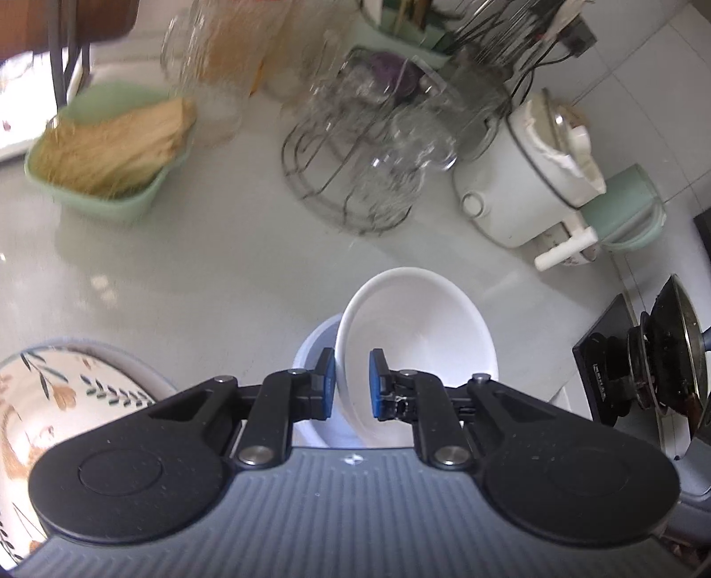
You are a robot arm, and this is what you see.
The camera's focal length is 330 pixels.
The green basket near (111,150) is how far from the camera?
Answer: About 19.1 cm
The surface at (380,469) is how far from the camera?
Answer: About 5.7 cm
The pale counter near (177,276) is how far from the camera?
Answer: About 24.7 cm
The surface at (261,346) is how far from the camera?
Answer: About 25.8 cm
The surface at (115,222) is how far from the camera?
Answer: About 23.4 cm
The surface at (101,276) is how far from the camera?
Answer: About 21.3 cm
